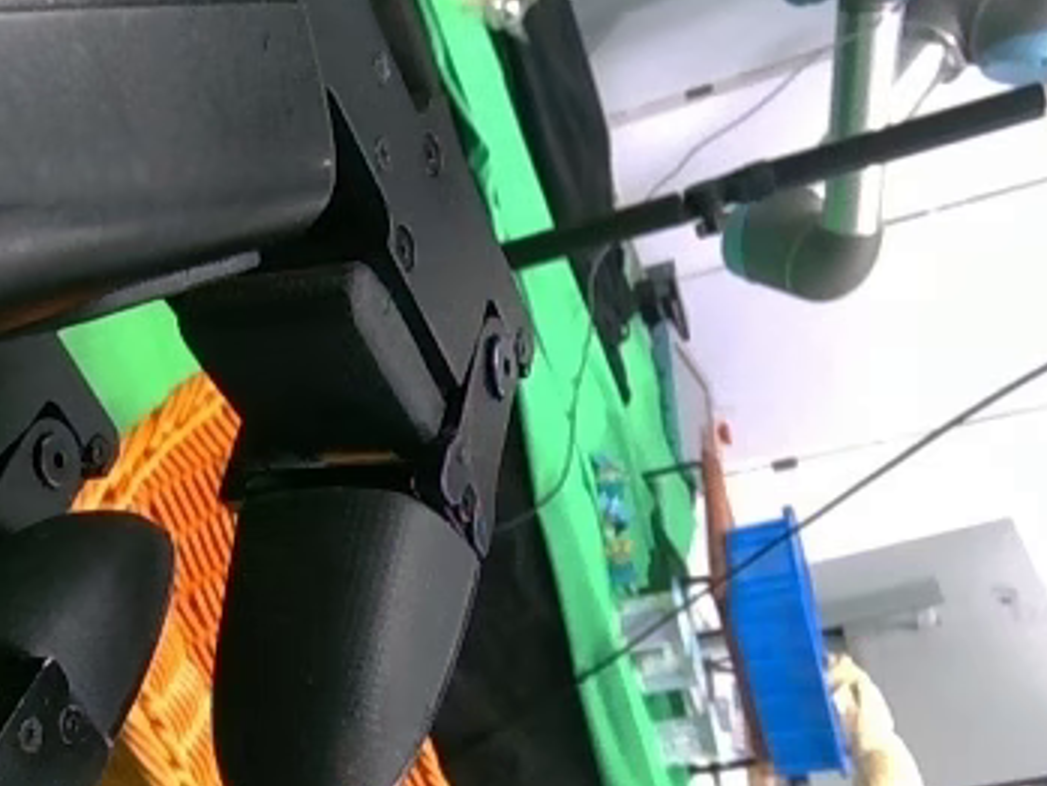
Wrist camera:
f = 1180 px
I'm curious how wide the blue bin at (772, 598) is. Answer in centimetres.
about 7.8 cm
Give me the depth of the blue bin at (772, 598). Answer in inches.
about 46.0 in
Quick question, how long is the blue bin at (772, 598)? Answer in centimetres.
about 26.0 cm
